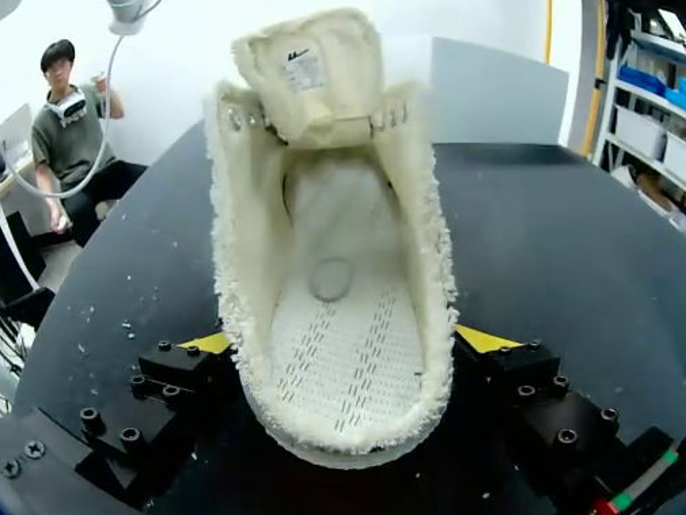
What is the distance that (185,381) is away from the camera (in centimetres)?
6.5

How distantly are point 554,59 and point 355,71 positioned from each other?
7.759ft

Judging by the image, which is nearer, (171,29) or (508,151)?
(508,151)

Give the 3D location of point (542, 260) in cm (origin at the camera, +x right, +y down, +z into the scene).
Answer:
(13.5, 0.5, 16.1)

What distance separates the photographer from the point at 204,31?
3.300ft

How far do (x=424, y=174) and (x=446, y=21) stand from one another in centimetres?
177.2

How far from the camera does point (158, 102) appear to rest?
3.896ft

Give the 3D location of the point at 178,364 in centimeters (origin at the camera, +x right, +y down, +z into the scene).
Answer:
(-4.6, 3.1, 6.7)

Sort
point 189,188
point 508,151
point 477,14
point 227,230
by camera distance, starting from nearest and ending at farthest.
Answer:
point 227,230 → point 189,188 → point 508,151 → point 477,14

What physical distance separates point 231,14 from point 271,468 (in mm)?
1664

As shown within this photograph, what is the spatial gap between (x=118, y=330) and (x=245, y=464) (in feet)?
0.34

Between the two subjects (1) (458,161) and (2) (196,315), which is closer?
(2) (196,315)

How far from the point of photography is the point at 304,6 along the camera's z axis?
1028 millimetres

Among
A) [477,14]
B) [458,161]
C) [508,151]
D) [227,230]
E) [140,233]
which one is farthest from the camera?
[477,14]

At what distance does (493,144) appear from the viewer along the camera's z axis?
1.150ft

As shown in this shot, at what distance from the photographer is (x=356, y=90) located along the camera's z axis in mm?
138

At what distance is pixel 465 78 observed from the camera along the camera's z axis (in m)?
0.28

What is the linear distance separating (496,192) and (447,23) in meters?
1.64

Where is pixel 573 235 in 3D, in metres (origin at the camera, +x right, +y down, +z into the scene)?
(0.189, -0.012, 0.179)

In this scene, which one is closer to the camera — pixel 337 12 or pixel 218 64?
pixel 337 12

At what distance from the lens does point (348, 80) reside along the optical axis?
0.443 feet

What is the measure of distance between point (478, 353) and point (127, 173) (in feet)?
5.09

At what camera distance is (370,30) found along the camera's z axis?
4.70 inches
